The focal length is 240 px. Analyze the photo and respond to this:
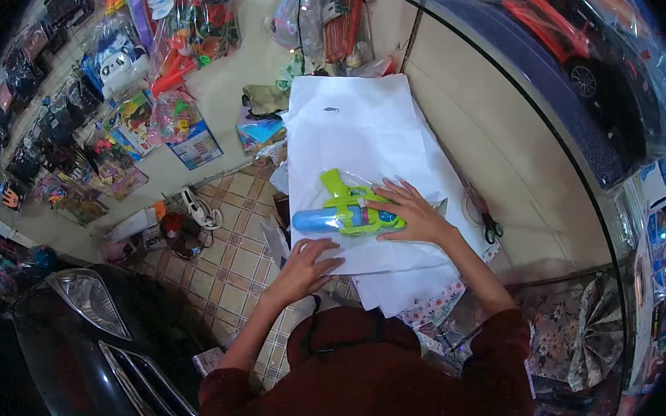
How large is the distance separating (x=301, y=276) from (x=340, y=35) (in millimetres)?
599

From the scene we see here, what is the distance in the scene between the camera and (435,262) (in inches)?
17.50

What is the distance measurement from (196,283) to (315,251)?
4.495 ft

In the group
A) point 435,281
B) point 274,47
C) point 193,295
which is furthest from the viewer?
point 193,295

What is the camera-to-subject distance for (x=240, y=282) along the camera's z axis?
1377mm

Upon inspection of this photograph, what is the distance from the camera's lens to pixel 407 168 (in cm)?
53.4

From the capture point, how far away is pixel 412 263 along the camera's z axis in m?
0.436

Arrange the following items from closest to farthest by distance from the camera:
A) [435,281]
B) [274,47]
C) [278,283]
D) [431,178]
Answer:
[278,283] < [435,281] < [431,178] < [274,47]

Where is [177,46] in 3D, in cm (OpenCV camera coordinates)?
(-48.0, -48.7, 48.3)

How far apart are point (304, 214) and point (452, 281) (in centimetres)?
35.1

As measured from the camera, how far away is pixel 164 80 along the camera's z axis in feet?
2.036

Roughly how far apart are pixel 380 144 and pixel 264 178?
3.935 feet

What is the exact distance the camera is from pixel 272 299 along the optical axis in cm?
38.2

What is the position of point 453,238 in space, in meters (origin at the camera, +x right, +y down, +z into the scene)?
(0.225, 0.059, 0.402)

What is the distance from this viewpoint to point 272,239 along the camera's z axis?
1.324 meters

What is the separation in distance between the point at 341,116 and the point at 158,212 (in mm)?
1535

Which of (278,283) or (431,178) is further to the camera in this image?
(431,178)

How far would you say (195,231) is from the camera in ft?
4.560

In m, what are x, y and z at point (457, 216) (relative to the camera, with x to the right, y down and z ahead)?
(0.287, 0.021, 0.496)

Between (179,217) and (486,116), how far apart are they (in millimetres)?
1638

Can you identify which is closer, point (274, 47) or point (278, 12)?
point (278, 12)

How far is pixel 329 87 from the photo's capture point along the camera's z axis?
559 mm

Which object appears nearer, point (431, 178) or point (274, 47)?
point (431, 178)
